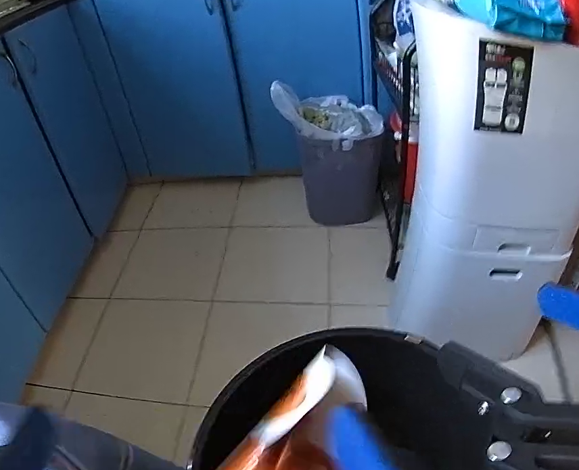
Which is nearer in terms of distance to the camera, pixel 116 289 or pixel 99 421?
pixel 99 421

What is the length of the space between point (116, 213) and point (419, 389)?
128.6 cm

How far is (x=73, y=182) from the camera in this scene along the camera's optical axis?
1079 mm

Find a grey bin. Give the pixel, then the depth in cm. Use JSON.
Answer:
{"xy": [339, 163], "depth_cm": 110.5}

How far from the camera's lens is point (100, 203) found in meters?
1.23

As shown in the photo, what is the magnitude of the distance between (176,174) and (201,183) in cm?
9.5

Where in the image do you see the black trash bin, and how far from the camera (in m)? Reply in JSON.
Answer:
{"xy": [410, 359], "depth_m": 0.308}

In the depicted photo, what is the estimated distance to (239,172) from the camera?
1431 mm

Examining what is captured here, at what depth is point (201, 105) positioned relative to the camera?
1264 millimetres

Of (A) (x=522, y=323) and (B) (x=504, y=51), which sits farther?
(A) (x=522, y=323)

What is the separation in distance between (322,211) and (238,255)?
0.928 feet

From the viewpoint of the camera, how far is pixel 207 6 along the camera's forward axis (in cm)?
105.1

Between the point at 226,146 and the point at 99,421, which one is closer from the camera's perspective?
the point at 99,421

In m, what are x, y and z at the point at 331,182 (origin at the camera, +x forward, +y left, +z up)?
(1.157, -0.120, 0.147)

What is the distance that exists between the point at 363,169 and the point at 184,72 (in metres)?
0.60

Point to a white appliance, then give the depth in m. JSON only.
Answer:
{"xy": [512, 197], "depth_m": 0.606}

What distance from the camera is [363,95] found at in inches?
48.43

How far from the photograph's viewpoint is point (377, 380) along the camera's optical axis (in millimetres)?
336

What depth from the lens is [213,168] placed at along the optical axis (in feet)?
4.68

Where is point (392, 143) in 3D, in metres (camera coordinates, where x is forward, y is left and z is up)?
(1.173, -0.305, 0.267)
